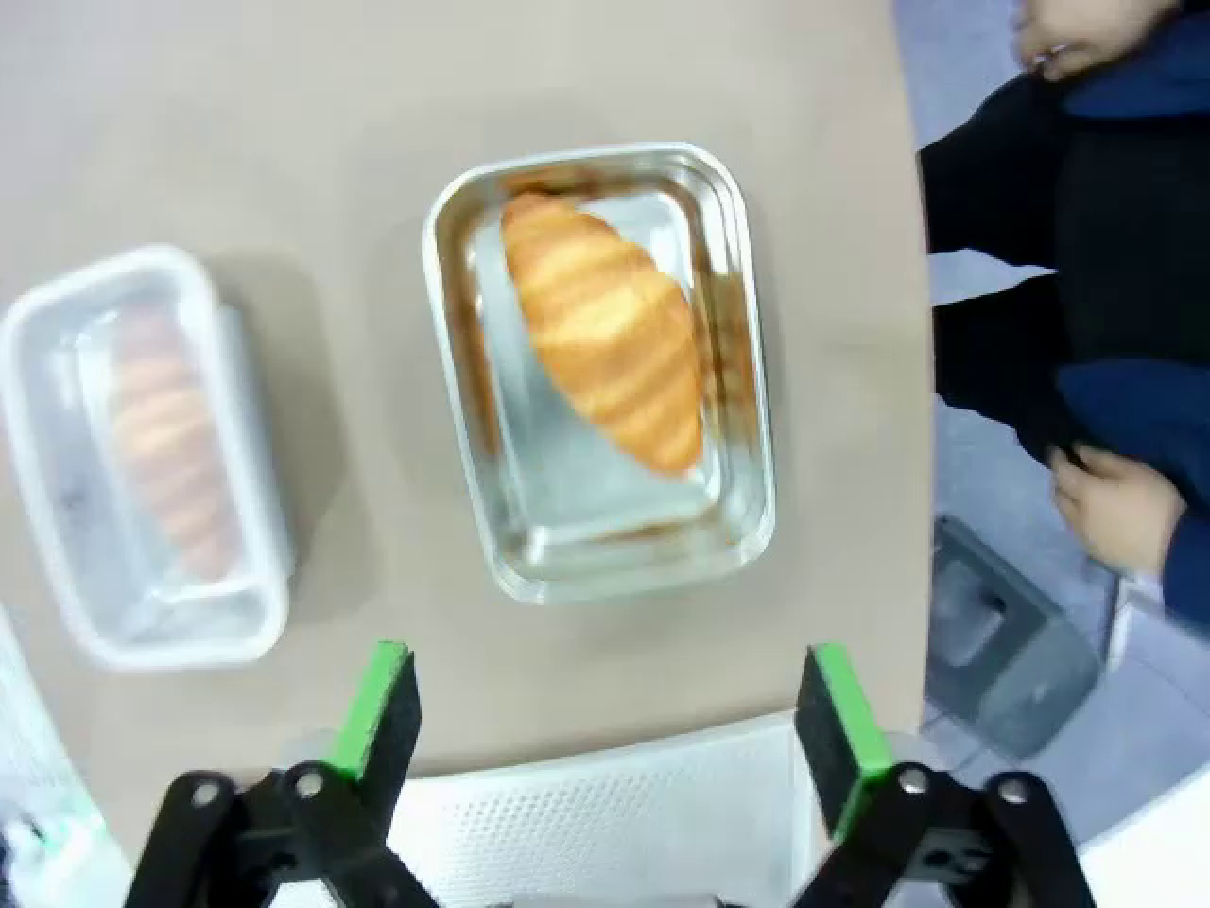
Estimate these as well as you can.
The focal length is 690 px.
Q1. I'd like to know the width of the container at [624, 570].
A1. Close to 13.0 centimetres.

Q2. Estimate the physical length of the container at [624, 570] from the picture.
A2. I'd say 18.7 centimetres.

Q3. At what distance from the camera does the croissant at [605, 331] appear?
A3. 27.2 centimetres, roughly.

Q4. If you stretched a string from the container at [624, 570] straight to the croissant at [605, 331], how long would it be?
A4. approx 10.7 centimetres

